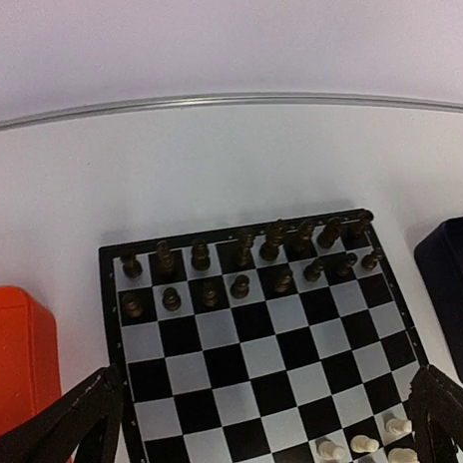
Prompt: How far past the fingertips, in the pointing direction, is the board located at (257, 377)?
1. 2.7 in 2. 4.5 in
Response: 2. 4.5 in

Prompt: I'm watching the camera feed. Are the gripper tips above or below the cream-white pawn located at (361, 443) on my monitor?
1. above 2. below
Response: 1. above

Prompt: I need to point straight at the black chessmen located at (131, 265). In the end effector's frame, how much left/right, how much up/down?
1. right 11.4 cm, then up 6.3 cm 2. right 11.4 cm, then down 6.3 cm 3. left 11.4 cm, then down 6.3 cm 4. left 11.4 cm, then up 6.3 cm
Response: 3. left 11.4 cm, then down 6.3 cm

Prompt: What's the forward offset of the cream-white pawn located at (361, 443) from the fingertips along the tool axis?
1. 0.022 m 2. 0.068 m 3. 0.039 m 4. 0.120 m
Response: 2. 0.068 m

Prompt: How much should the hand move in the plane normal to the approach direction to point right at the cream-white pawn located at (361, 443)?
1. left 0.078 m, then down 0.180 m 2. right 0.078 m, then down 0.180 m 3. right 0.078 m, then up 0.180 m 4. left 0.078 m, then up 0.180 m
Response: 2. right 0.078 m, then down 0.180 m

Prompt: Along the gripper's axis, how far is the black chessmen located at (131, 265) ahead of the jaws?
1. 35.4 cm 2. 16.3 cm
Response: 2. 16.3 cm

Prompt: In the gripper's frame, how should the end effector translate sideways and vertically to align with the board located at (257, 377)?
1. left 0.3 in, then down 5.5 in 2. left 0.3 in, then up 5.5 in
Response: 1. left 0.3 in, then down 5.5 in

